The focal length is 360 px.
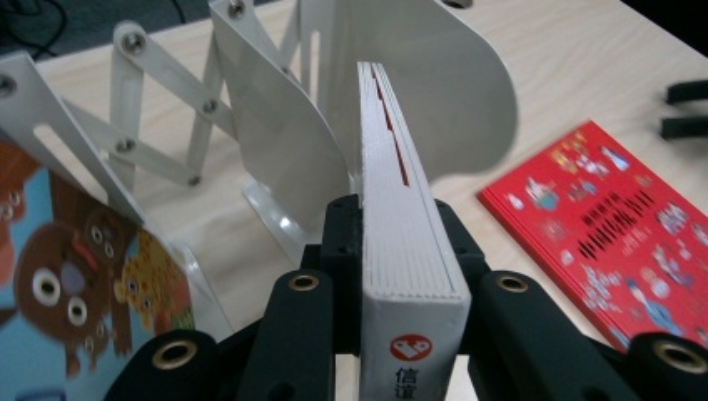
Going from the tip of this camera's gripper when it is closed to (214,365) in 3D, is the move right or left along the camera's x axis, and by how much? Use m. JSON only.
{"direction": "left", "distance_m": 0.034}

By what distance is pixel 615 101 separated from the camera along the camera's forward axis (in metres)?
0.421

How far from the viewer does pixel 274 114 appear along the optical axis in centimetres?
19.0

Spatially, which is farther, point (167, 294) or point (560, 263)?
point (560, 263)

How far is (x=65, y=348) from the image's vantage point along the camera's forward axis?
12.8cm

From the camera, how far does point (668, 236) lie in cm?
31.3

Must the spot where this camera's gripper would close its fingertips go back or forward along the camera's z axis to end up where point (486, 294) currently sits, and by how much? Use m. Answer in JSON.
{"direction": "back", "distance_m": 0.042}

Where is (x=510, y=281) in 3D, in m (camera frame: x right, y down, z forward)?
(0.033, 0.017, 0.075)

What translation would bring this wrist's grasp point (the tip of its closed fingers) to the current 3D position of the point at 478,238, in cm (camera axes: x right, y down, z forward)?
(9.4, 2.5, 18.8)

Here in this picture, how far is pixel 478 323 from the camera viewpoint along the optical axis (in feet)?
0.241

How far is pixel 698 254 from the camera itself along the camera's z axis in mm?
308

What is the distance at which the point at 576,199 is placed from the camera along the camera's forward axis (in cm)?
32.1

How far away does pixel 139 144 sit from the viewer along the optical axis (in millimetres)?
199

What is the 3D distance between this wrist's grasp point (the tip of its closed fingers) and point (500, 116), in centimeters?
8.5

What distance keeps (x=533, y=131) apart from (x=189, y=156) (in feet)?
1.084

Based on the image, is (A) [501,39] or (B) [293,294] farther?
(A) [501,39]

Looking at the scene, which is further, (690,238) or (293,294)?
(690,238)

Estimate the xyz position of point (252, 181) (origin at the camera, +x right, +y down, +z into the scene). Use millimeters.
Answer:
(-82, -15, 298)

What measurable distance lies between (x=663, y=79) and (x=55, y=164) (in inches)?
24.63

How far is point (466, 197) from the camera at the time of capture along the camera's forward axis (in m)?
0.320

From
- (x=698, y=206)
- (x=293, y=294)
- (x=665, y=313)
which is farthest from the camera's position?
(x=698, y=206)

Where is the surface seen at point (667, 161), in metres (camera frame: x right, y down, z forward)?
(0.333, -0.041, 0.379)

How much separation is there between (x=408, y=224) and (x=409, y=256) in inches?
0.40

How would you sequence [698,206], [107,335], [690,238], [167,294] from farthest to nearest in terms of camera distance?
[698,206]
[690,238]
[167,294]
[107,335]

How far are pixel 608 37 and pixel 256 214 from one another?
529mm

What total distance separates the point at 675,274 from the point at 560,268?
0.101m

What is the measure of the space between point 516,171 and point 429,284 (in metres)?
0.300
